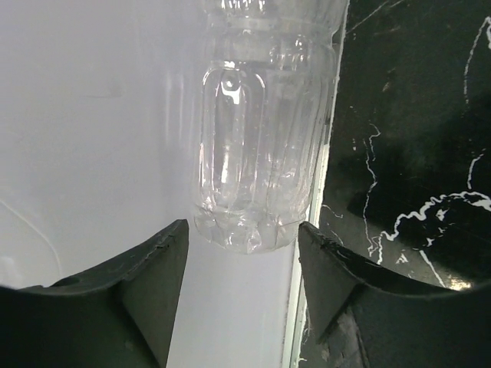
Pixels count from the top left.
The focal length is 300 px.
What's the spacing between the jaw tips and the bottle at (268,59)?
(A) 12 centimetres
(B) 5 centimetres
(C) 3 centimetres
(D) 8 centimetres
(D)
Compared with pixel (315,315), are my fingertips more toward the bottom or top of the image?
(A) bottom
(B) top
(B)
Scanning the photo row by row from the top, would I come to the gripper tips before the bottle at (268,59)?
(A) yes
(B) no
(B)
